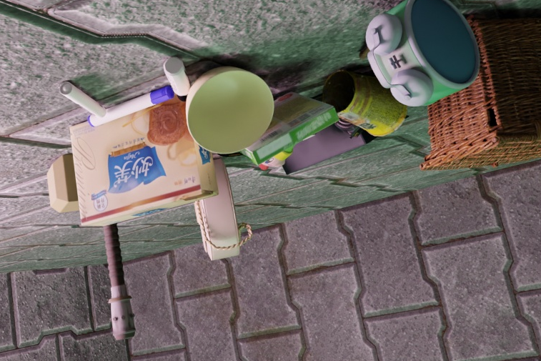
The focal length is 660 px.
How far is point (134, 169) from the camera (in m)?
0.929
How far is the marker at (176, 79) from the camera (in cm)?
85.4
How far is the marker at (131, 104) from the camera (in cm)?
92.6
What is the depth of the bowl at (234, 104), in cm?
87.6
